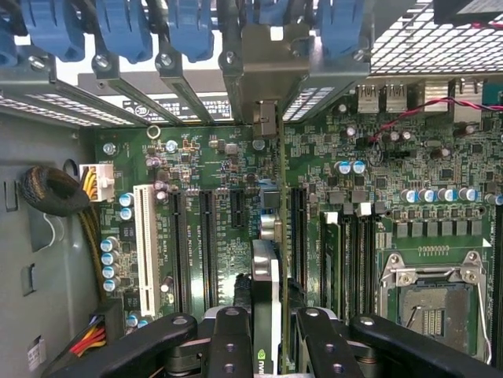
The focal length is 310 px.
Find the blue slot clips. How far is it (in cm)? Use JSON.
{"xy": [189, 24], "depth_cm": 8.3}
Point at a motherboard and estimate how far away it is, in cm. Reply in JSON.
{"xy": [197, 168], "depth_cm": 20.9}
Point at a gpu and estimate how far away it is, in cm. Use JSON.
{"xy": [266, 299], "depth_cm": 12.6}
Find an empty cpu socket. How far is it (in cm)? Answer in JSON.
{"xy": [431, 302], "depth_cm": 21.6}
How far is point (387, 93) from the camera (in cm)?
19.1
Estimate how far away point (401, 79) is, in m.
0.177
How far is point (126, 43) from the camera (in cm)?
8.6
